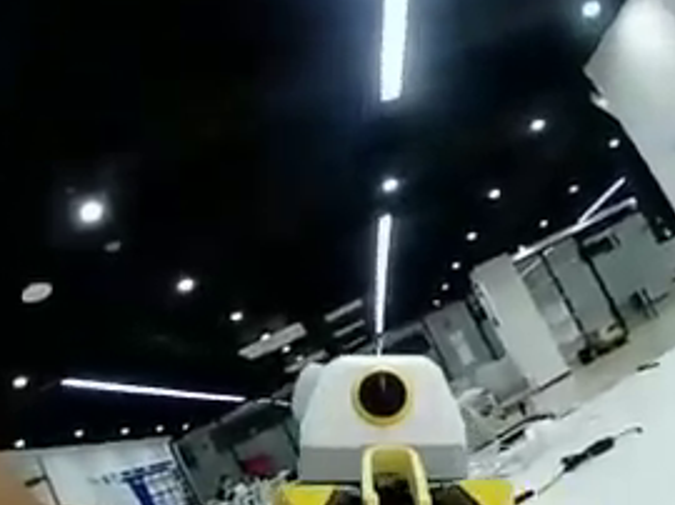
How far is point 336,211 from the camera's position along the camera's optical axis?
4.157 meters

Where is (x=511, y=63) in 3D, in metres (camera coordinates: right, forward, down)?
(1.104, 3.221, -1.289)

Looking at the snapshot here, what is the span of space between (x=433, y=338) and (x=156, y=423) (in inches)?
121.01

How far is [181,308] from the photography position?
447.4 cm

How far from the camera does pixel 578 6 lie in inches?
111.76

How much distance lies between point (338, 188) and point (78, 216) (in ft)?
6.085

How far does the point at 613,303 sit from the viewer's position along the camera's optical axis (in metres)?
4.734

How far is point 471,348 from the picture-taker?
484.9 cm

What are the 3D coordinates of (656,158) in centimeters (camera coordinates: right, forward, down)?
(206.3, 299.5, -69.1)

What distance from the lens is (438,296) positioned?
5.112 metres

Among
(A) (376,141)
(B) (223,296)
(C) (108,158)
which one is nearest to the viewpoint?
(C) (108,158)

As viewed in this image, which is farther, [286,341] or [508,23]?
[286,341]

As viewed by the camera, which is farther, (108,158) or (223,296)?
(223,296)

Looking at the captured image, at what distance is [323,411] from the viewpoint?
0.238m

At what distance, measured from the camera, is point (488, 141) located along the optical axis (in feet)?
13.117

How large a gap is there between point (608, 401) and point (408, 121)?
242.2 cm

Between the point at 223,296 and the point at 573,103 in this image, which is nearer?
the point at 573,103

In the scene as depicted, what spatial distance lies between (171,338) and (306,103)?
282.4 cm

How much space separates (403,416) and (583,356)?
4.955 m

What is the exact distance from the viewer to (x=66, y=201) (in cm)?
279.5

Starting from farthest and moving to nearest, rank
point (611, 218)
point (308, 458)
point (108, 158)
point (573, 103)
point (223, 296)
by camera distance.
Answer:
point (611, 218)
point (223, 296)
point (573, 103)
point (108, 158)
point (308, 458)

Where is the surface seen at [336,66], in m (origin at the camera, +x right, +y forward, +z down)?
(-0.029, 2.793, -1.032)

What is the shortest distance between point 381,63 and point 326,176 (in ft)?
4.323
